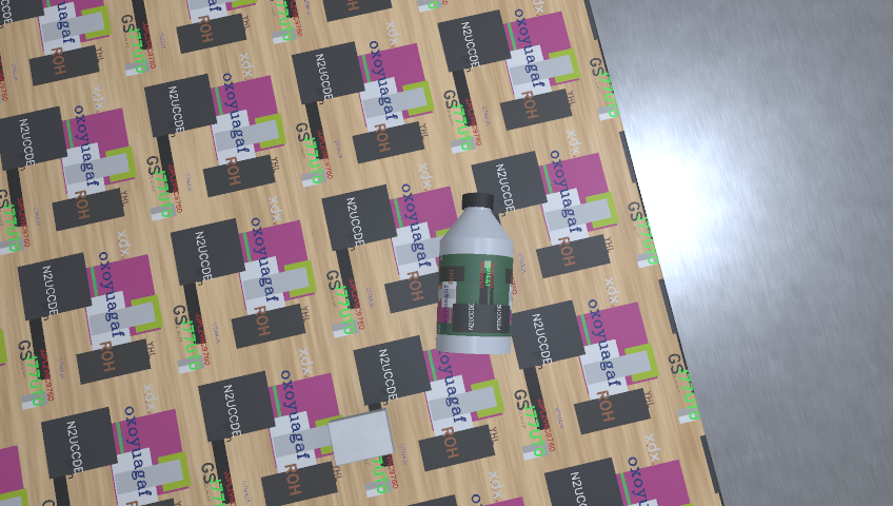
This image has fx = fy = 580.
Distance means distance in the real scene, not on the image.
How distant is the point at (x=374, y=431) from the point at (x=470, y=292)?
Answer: 0.164 m
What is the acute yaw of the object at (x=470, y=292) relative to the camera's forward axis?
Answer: 3 degrees
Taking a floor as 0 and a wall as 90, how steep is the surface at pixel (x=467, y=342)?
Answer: 12 degrees
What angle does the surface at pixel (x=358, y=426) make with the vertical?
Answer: 90 degrees
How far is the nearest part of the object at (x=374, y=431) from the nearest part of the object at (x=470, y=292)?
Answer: 0.076 m
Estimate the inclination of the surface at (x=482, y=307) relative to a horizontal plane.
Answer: 10 degrees
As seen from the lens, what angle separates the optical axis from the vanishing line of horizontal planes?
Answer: 84 degrees
